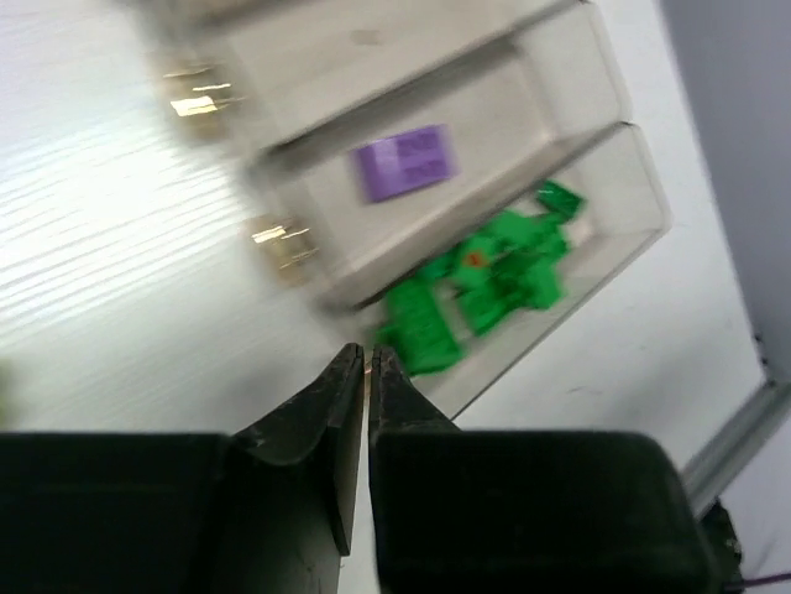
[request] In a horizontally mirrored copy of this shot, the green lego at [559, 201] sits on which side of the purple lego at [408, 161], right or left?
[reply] left
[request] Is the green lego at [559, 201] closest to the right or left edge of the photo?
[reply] right
